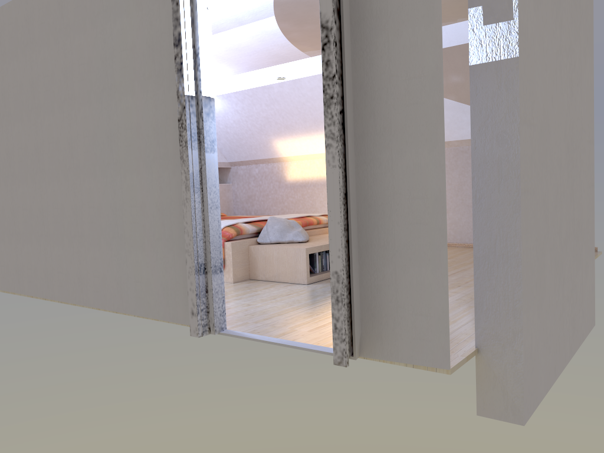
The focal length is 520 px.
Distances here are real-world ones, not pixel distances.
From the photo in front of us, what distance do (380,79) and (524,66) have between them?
2.16 ft

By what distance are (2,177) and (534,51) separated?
167 inches

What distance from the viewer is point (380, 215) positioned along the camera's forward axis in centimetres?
232

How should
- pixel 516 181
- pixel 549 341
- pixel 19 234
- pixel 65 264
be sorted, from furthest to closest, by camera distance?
pixel 19 234 → pixel 65 264 → pixel 549 341 → pixel 516 181

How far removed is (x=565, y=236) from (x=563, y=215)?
141 mm

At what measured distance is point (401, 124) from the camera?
7.31 ft

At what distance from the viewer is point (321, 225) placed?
5.81m

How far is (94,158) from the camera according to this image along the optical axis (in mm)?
3655

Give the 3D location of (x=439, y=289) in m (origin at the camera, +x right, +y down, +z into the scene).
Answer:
(0.57, 0.26, 2.18)

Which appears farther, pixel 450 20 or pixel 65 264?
pixel 450 20

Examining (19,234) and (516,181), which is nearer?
(516,181)

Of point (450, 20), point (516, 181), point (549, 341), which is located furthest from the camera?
point (450, 20)

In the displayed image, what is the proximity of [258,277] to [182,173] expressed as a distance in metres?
1.97

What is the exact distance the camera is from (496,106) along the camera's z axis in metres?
2.33

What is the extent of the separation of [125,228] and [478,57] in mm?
2407

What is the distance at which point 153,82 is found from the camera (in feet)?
10.5

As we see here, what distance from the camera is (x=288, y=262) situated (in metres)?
4.43

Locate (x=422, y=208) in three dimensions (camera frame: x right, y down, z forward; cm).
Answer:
(51, -8, 220)

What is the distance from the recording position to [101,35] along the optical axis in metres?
3.49

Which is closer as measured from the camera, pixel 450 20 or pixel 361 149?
pixel 361 149

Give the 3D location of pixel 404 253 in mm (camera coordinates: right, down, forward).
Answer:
(446, 119, 2266)

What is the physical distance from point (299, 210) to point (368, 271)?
5.60 metres

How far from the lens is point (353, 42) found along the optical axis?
2336 millimetres
